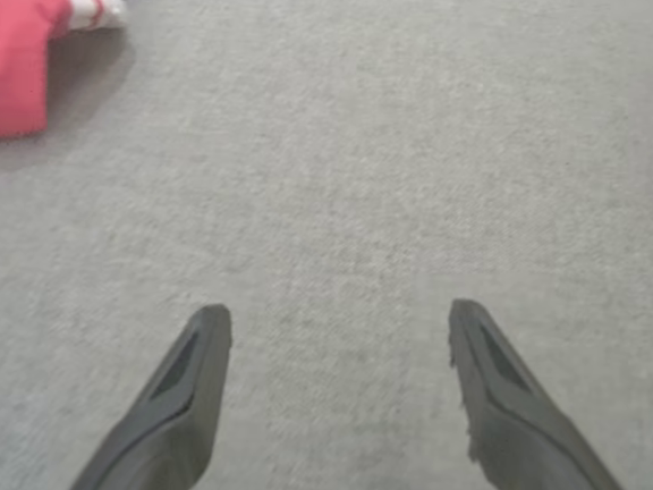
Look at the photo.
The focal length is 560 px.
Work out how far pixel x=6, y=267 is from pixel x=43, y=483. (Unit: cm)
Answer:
It comes to 6.2 centimetres.
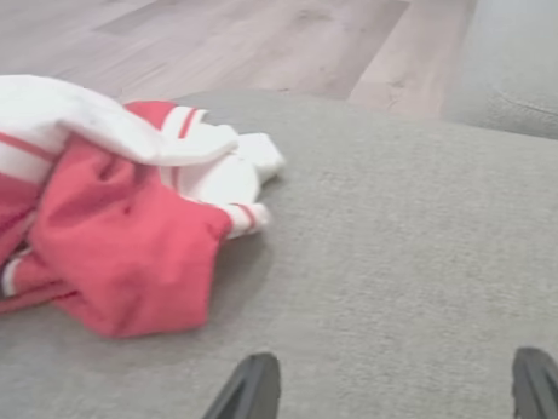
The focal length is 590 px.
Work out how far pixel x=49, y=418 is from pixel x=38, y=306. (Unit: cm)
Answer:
It comes to 5.9 centimetres.
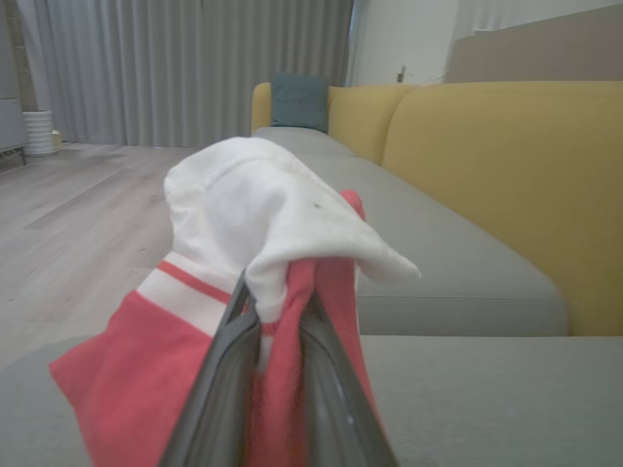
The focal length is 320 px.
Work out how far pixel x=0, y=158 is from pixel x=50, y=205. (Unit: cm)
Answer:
It comes to 148.0 centimetres.
